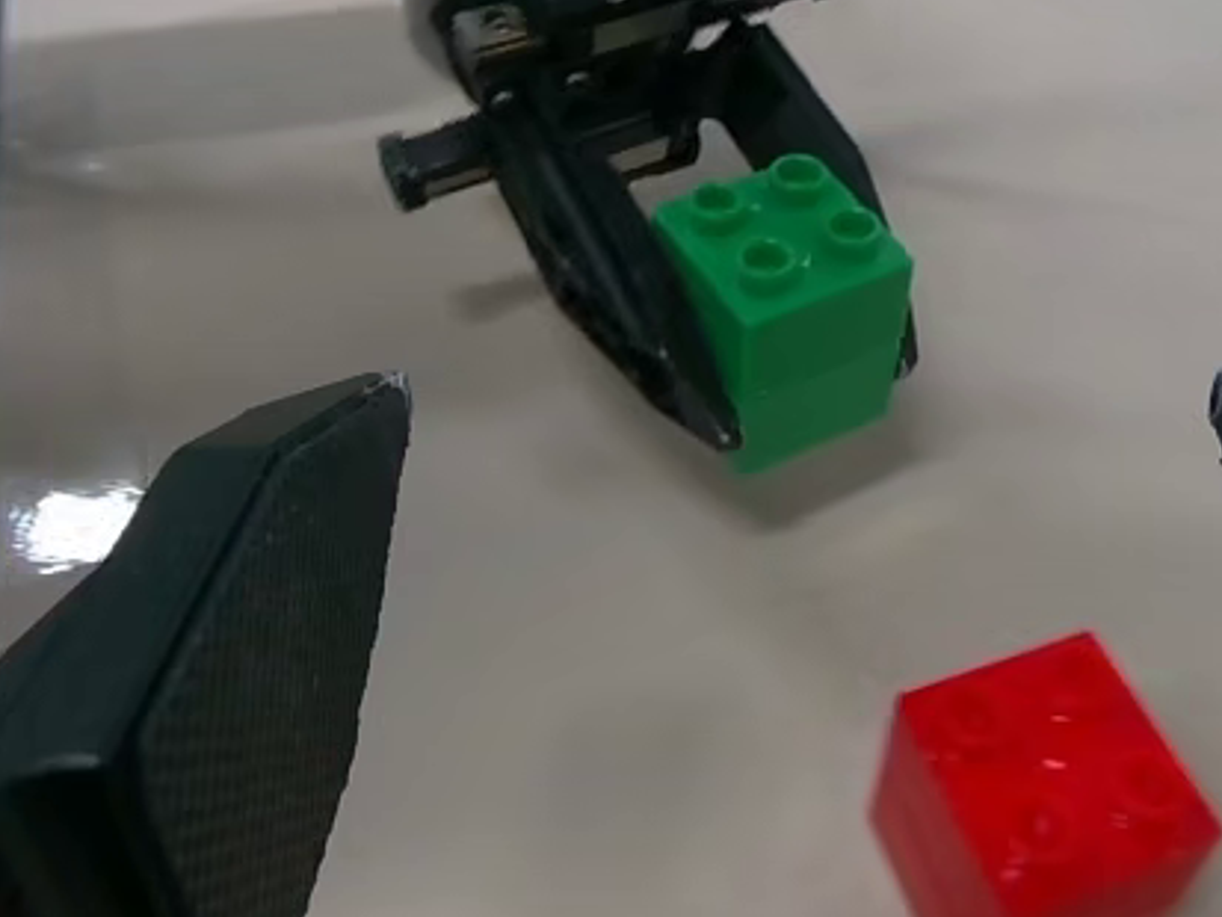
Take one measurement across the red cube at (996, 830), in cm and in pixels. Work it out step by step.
Physical span: about 4.1 cm
Opposite edges: (896, 875), (1172, 752)
Span in the image = sqrt((1172 - 896)^2 + (875 - 752)^2) = 302 px
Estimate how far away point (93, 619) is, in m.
0.062
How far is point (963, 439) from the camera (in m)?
0.223
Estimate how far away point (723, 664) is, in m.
0.189
